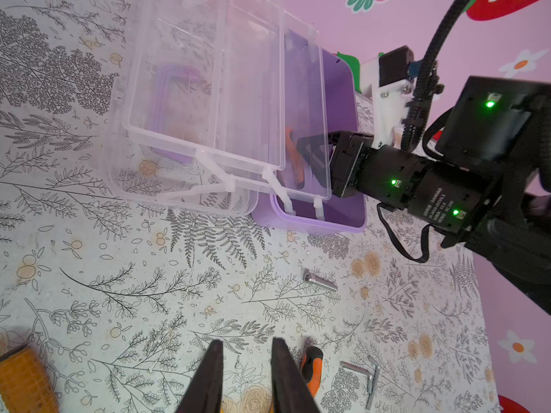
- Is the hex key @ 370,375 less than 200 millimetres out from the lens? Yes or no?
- No
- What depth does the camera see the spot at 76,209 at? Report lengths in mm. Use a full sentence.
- The distance between the lens and the spot at 76,209 is 217 millimetres.
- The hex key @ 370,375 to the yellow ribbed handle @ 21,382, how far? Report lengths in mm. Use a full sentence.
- The actual distance between the hex key @ 370,375 and the yellow ribbed handle @ 21,382 is close to 420 millimetres.
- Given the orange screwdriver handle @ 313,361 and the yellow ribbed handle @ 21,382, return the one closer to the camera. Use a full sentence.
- Between the orange screwdriver handle @ 313,361 and the yellow ribbed handle @ 21,382, the one closer to the camera is the yellow ribbed handle.
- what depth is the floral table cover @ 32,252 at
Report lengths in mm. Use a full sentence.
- The floral table cover @ 32,252 lies at roughly 191 millimetres from the camera.
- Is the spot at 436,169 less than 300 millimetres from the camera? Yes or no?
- Yes
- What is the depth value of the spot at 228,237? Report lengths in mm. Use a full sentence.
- The spot at 228,237 is at a depth of 300 millimetres.
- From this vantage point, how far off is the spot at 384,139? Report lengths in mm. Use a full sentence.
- The spot at 384,139 sits 282 millimetres from the camera.
